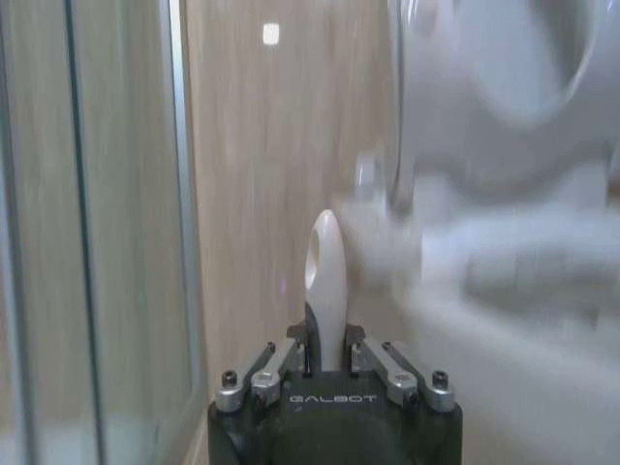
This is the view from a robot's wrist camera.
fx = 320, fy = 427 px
the point at <505, 377> distance to camera: 11.6 inches.
range offset the point at <257, 107> behind the point at <411, 112>: 13.2 inches.
the point at <83, 144> z distance from camera: 14.9 inches.
the point at <423, 137> distance to camera: 17.3 inches.
d(the point at <423, 137>, the point at <55, 439>): 19.8 inches.
viewer distance to the point at <68, 228>: 13.9 inches.
